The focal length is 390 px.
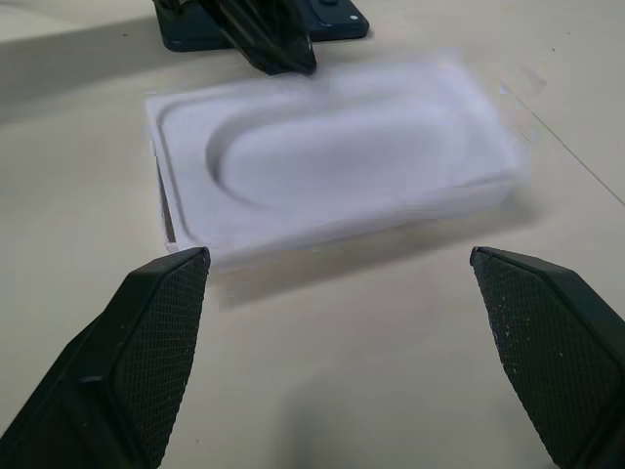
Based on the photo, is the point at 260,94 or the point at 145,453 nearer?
the point at 145,453

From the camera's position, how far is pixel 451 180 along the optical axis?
7.45 inches

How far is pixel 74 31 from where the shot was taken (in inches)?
11.41

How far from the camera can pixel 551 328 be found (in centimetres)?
7.0

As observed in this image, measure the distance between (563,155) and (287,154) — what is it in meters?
0.182

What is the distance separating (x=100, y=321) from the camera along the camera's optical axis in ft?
0.206

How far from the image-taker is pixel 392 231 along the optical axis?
19.1 cm

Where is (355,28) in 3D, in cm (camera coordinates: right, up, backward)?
(3.9, 16.4, -30.7)

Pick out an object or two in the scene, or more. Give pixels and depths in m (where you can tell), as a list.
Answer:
- dark blue phone (332,21): 0.301 m
- white insert (332,160)

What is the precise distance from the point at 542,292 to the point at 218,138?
0.511ft

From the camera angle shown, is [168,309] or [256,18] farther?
[256,18]

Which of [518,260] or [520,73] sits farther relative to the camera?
[520,73]

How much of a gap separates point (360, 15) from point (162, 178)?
0.235 meters

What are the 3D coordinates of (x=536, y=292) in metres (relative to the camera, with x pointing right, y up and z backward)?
(0.045, -0.011, -0.074)

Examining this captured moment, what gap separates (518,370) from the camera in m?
0.080

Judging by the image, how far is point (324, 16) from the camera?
0.303 meters

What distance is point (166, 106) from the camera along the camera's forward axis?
0.629 ft

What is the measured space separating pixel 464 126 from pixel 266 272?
0.444 feet
